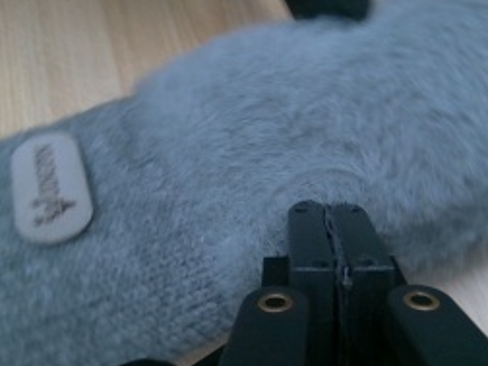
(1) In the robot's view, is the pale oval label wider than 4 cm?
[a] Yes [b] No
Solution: b
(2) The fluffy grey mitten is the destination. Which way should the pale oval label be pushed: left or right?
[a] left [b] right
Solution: b
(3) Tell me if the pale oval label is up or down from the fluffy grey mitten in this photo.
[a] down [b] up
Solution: a
